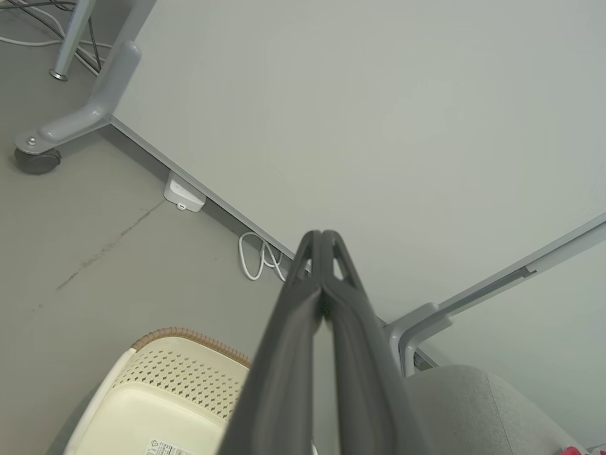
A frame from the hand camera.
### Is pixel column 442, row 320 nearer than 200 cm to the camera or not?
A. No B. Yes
B.

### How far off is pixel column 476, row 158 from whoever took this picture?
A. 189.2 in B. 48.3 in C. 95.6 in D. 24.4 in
D.

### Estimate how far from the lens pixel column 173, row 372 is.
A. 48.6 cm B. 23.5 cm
A.

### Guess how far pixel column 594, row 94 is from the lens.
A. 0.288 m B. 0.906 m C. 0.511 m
C.

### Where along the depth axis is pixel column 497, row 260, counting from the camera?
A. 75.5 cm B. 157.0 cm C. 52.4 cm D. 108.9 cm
A.

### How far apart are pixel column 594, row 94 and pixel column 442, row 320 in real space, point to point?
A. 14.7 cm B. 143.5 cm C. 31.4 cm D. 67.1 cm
D.

